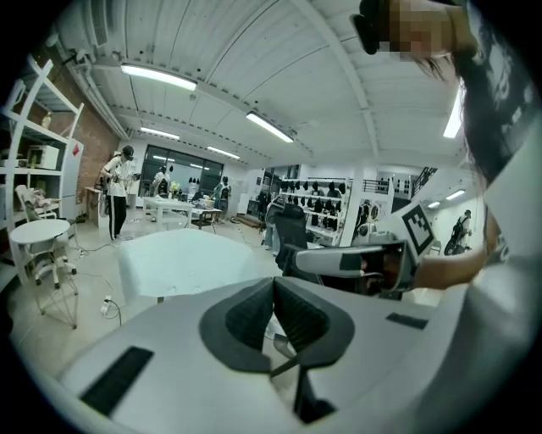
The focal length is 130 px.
Q: Tell me how far into the scene the surface at 157,168 sits, measured from the camera.
A: 3.7 m.
Q: Please estimate how far the surface at 209,228 lies from the surface at 265,138.
A: About 3.0 m.
Q: Would you say the surface at 322,194 or the table located at 182,259 is farther from the camera?
A: The surface at 322,194 is farther.
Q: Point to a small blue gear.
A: There isn't a small blue gear in this view.
